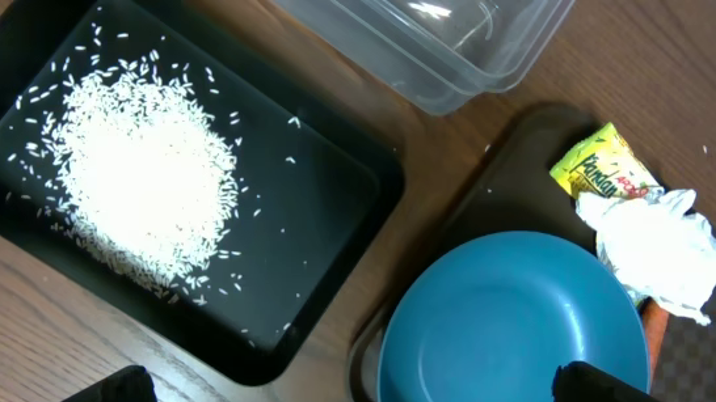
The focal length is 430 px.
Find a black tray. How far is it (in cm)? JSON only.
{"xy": [327, 197], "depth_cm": 32.5}
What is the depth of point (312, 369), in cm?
32.3
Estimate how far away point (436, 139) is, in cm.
34.2
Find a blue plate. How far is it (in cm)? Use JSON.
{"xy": [516, 308], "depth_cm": 34.1}
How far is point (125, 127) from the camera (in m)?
0.305
